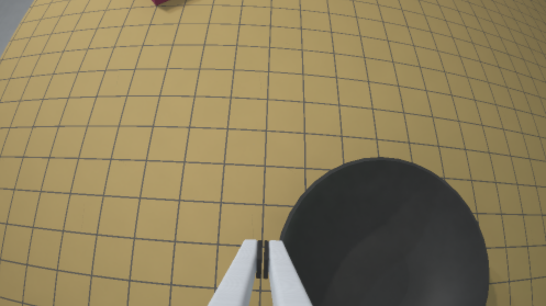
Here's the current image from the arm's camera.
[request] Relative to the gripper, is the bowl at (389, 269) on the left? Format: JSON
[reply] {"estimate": false}
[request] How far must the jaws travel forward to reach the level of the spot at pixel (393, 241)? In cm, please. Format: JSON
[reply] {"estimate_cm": 13.7}
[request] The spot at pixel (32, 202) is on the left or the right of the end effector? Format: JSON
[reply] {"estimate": "left"}
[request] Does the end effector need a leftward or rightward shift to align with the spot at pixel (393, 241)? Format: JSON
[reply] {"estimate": "right"}
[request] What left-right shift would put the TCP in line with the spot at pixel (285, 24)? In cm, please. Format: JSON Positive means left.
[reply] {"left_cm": -2.5}
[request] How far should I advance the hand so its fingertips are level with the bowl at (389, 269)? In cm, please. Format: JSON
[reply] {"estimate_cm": 12.4}
